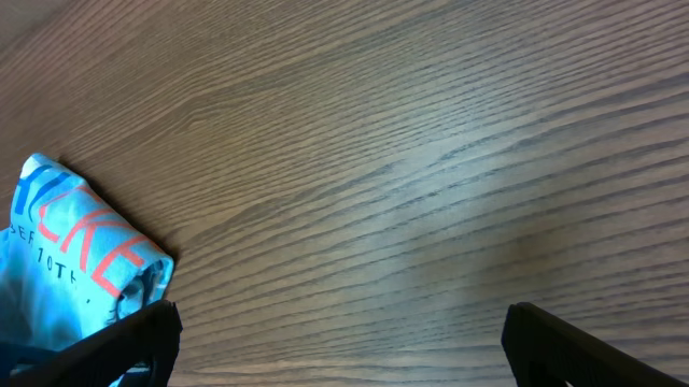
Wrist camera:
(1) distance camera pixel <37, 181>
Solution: It's 31 cm away.
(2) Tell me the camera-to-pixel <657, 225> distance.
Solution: Close to 18 cm.
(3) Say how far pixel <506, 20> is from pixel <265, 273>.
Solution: approx 23 cm
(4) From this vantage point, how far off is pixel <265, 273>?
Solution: 27 cm.
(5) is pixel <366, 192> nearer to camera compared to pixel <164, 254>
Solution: yes
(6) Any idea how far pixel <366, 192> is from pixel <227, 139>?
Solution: I'd say 12 cm.
